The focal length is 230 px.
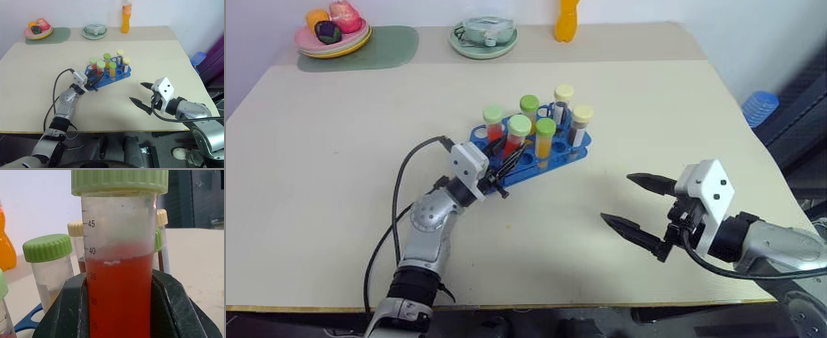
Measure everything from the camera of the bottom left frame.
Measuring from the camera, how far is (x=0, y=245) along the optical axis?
517 mm

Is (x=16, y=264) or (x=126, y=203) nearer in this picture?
(x=126, y=203)

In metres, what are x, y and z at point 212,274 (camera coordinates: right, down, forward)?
(0.151, 0.032, 0.360)

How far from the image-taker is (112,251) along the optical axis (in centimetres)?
7.5

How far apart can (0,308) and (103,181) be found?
0.080 m

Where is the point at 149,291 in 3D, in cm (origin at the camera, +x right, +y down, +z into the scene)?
(1.3, 1.3, 8.2)

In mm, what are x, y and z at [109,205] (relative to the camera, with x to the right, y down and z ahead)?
(-1, -15, 73)

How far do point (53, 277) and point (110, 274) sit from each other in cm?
9.4

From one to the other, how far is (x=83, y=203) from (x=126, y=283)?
0.030m

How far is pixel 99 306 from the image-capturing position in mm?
80

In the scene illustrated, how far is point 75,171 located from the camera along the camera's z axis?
7.3cm

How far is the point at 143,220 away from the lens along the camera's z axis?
0.076 meters

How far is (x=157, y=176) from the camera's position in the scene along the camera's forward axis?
0.233 ft

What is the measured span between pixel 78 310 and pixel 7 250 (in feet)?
1.692

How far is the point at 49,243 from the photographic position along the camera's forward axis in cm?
15.5

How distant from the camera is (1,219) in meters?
0.513

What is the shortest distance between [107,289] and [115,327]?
1.4 cm

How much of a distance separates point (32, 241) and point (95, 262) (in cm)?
9.7

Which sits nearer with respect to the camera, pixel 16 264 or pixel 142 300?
pixel 142 300

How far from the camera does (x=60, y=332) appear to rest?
61mm
